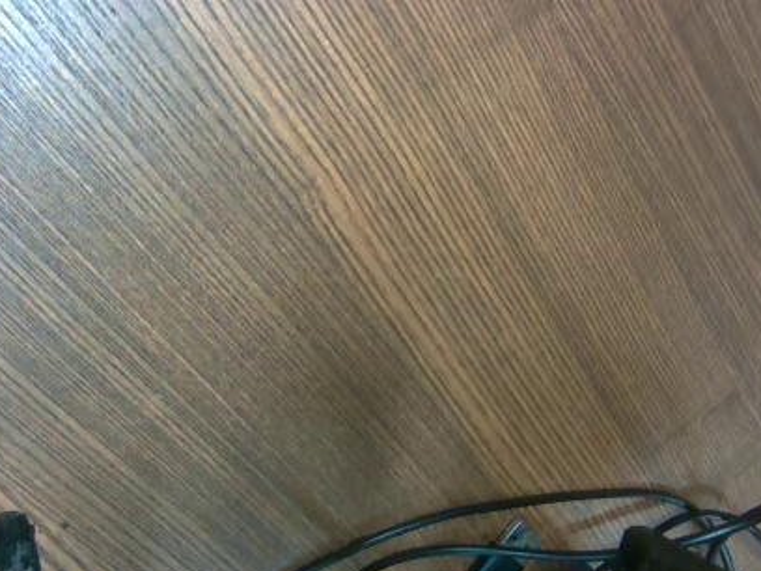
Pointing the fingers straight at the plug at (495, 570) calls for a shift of six centimetres to the right and eleven centimetres down.
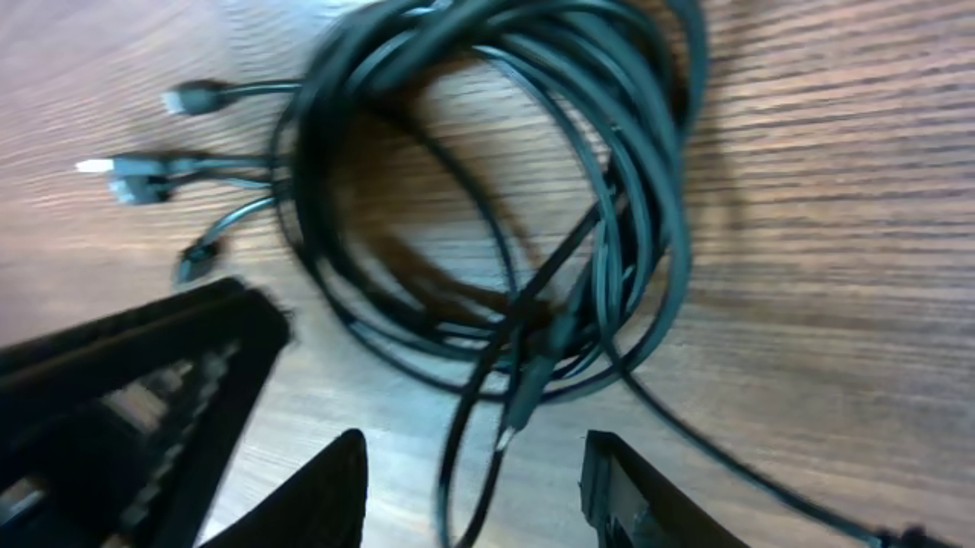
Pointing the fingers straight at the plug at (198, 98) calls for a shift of nine centimetres to the left and six centimetres up.
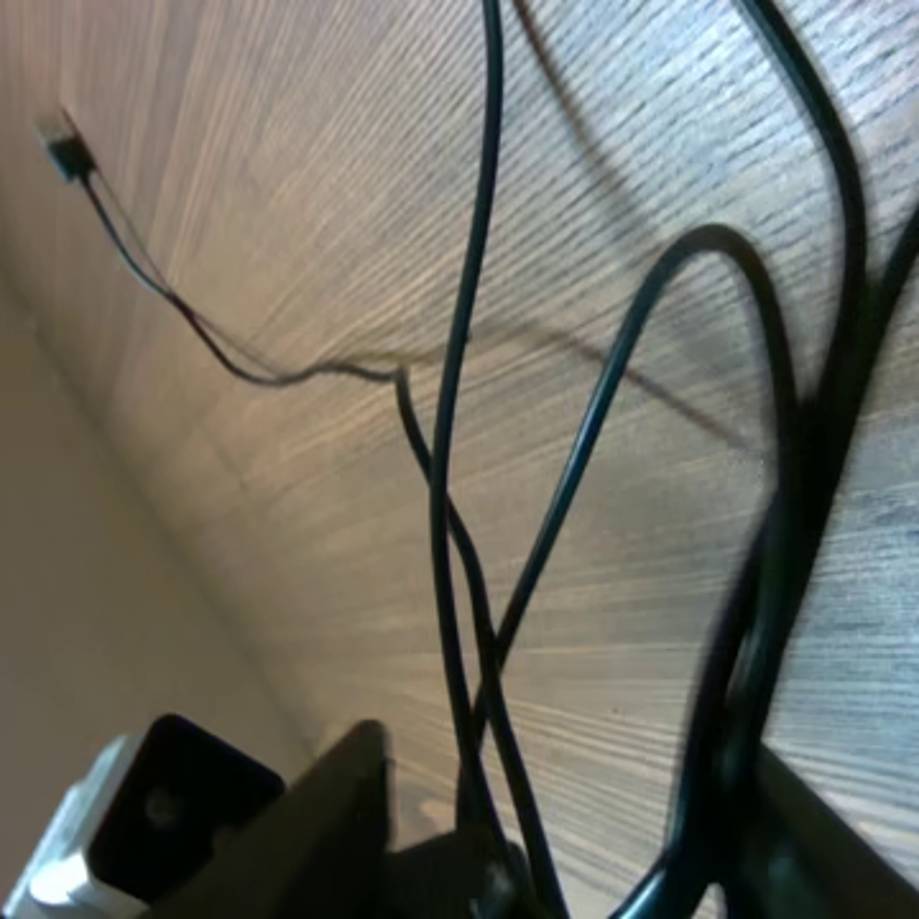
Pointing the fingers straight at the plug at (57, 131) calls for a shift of twenty-three centimetres to the left and five centimetres up.
